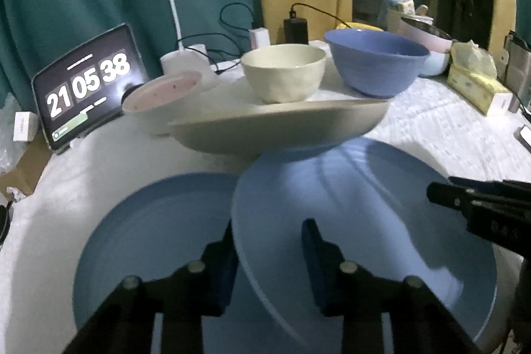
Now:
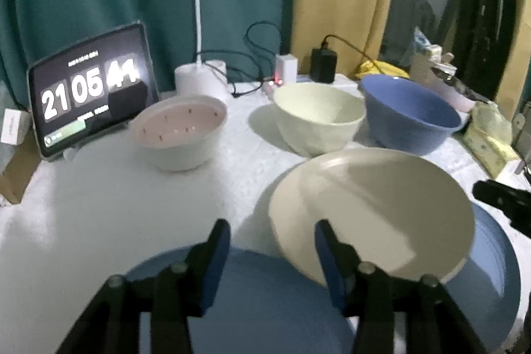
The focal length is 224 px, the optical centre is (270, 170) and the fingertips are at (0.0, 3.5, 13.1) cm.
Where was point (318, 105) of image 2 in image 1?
[281, 57]
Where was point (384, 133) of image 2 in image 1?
[353, 76]
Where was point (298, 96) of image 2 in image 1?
[264, 54]
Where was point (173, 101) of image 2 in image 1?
[159, 81]
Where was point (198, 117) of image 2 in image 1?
[181, 89]
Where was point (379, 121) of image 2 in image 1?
[346, 66]
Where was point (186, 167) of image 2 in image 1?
[172, 127]
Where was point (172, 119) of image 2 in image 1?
[160, 95]
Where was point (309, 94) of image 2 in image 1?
[274, 51]
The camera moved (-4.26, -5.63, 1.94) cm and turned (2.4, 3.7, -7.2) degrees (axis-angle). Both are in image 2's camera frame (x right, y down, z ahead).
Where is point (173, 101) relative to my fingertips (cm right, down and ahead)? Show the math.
In image 1: (159, 81)
Lens distortion: too large to triangulate
Depth ≈ 28.0 cm
Right of the camera ≈ -13.5 cm
Down from the camera ≈ -9.6 cm
From the fingertips = (right, down, depth) - fingertips = (-13.5, -9.6, 28.0) - (0.0, 3.5, 13.1) = (-13.5, -13.1, 14.9) cm
Between the fingers? no
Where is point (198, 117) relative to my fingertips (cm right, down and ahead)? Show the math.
In image 1: (181, 89)
Lens distortion: too large to triangulate
Depth ≈ 29.3 cm
Right of the camera ≈ -10.0 cm
Down from the camera ≈ -7.4 cm
From the fingertips = (right, down, depth) - fingertips = (-10.0, -7.4, 29.3) - (0.0, 3.5, 13.1) = (-10.0, -10.9, 16.2) cm
Between the fingers? no
